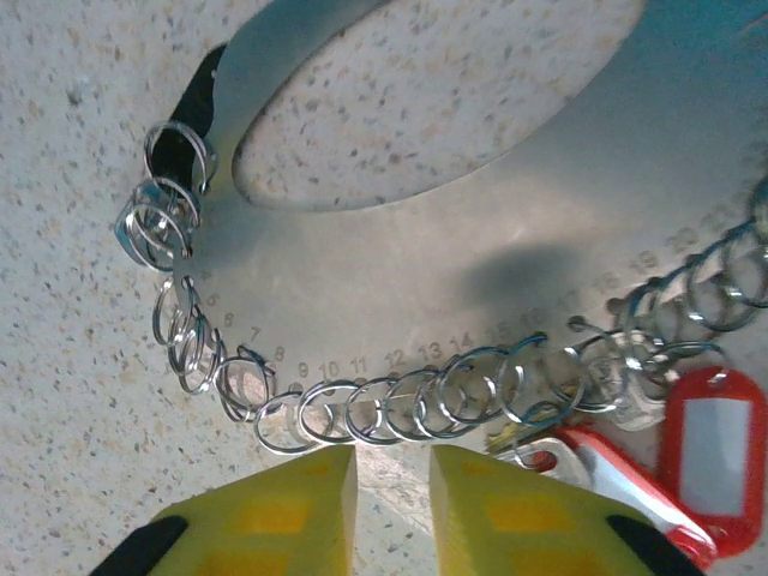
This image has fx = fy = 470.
**Which half, top or bottom, does the red-tagged key @ column 715, row 429 occupy after the frame is given a three-quarter turn anticlockwise?**
bottom

**Which way does the red-tagged key @ column 715, row 429 travel if it's shoved inward, toward the photo's middle, left or right?**
left

